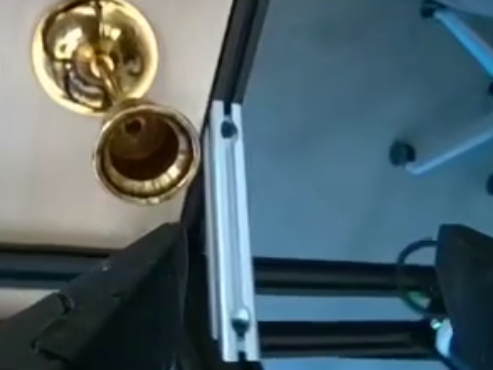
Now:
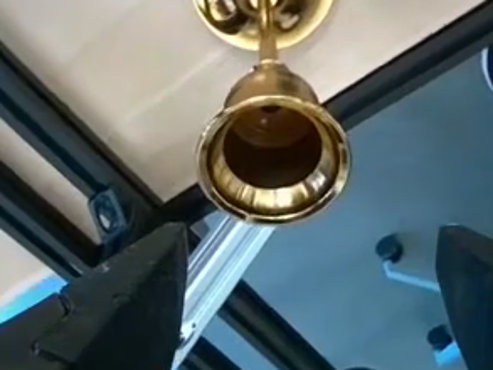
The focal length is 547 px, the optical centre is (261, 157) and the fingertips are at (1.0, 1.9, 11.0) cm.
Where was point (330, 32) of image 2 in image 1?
[170, 51]
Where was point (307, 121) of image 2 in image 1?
[151, 116]
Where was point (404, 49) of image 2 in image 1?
[229, 12]
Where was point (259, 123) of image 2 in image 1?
[133, 143]
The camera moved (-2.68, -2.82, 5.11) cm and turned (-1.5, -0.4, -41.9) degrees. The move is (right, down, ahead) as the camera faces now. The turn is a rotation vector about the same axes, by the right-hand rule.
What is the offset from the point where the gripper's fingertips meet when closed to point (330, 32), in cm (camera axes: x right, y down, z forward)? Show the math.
Match in image 1: (170, 51)
Lens distortion: small
With the camera's turn undone = (170, 51) rotated by (1.5, 0.4, 41.9) degrees = (273, 5)
Disparity in x = 273 - 330 = -57 px
Pixels from centre = 273 - 261 = 12 px
Depth = (focal length * move right - pixels from centre * move ahead) / disparity = (547 * (-2.68) - 12 * 5.11) / (-57) = (-1465.96 - 61.32) / (-57) = -1527.28 / (-57) = 26.8 cm
Right of the camera = (x - centre x) * depth / focal length = (330 - 261) * 26.8 / 547 = 3.4 cm
Down from the camera = (y - centre y) * depth / focal length = (32 - 157) * 26.8 / 547 = -6.1 cm
Offset = (right, down, depth) - fingertips = (3.4, -6.1, 26.8) - (1.0, 1.9, 11.0) = (2.4, -8.0, 15.8) cm
Between the fingers? no
